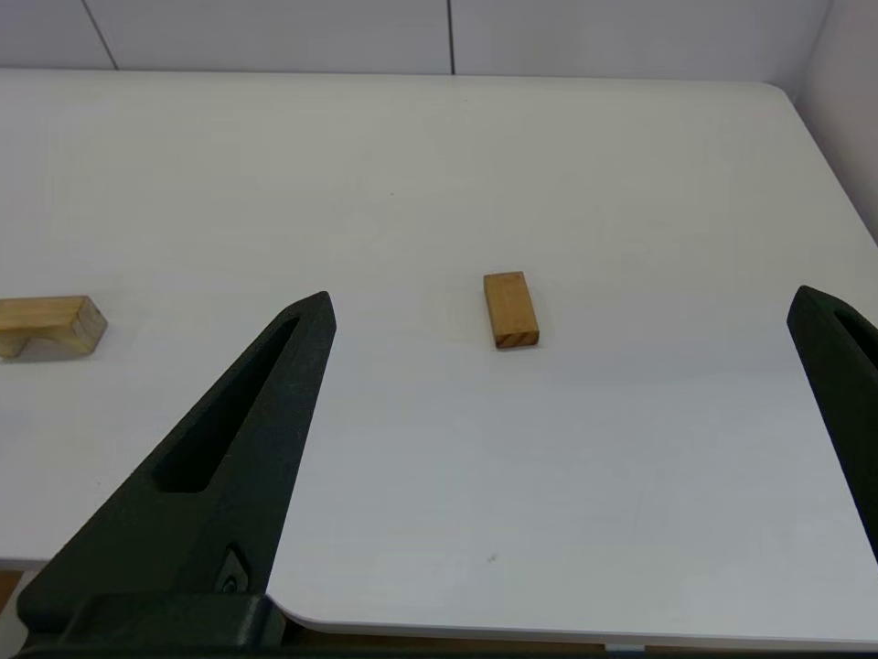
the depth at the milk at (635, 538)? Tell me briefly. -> I can't find the milk in this picture.
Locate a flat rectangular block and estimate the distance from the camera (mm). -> (510, 309), 399 mm
